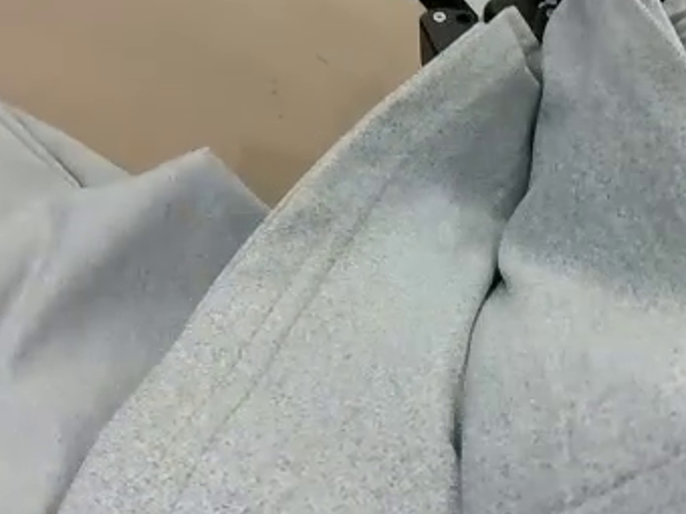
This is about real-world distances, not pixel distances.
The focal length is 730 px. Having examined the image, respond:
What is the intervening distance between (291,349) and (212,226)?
0.284 metres

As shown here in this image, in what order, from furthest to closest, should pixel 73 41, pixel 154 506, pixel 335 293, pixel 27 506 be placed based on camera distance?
1. pixel 73 41
2. pixel 27 506
3. pixel 335 293
4. pixel 154 506

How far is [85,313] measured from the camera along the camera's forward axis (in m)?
0.328

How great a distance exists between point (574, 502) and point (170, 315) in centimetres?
29.0

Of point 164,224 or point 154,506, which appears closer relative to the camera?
point 154,506

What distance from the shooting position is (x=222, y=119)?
0.459 meters

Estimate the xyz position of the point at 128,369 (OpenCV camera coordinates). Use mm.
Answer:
(-97, 52, 320)

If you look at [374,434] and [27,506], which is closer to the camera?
[374,434]

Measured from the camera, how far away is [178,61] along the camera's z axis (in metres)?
0.476

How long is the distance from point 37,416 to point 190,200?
14.5 cm

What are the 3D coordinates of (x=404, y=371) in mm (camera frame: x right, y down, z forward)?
(9, 17, 106)

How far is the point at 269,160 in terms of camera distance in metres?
0.455

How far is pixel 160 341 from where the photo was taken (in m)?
0.337

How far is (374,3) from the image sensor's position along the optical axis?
66.0cm

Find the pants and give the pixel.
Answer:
[547, 388]

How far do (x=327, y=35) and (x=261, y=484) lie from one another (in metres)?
0.536

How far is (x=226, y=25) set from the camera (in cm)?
53.0

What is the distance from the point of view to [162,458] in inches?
3.84
